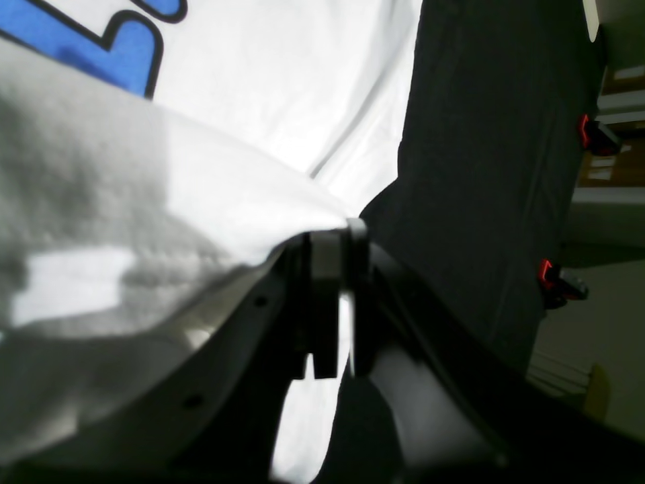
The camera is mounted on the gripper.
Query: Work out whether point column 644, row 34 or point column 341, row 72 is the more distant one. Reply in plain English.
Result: In this photo, of point column 644, row 34 and point column 341, row 72, the more distant one is point column 644, row 34.
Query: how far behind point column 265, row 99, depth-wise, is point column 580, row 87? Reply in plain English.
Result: The depth of point column 580, row 87 exceeds that of point column 265, row 99 by 36.6 cm.
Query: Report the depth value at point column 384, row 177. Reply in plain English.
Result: The distance between the lens and point column 384, row 177 is 23.8 cm.
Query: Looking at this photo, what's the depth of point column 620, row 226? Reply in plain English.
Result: The distance from the camera to point column 620, row 226 is 154.9 cm.
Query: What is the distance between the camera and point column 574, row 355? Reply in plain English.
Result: The range from the camera to point column 574, row 355 is 153.7 cm.
